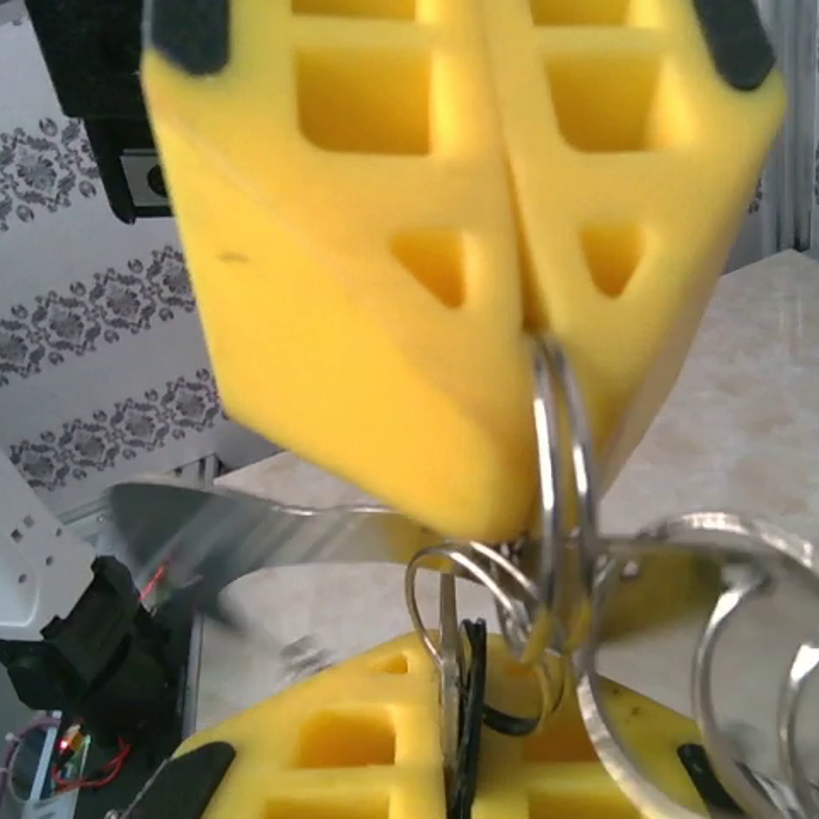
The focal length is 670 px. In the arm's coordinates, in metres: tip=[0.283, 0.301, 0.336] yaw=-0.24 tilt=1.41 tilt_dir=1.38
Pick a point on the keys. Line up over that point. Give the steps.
Keys: at (464, 726)
Spot straight below the gripper: (460, 670)
Error right in the image ≈ 0.005 m
Error up in the image ≈ -0.018 m
Image right, in the arm's axes = (cos(yaw), sin(yaw)) = (cos(-0.24), sin(-0.24)) = (0.971, -0.238)
Image up, in the arm's axes = (-sin(yaw), cos(yaw)) = (0.238, 0.971)
Move = error right × image right + error up × image up = 0.005 × (0.971, -0.238) + (-0.018) × (0.238, 0.971) = (0.001, -0.019) m
New position = tip + move = (0.283, 0.301) + (0.001, -0.019) = (0.284, 0.282) m
Distance to move = √(0.001² + (-0.019)²) = 0.019 m
Already lined up (within 0.02 m)? 0.019 < 0.02, so yes
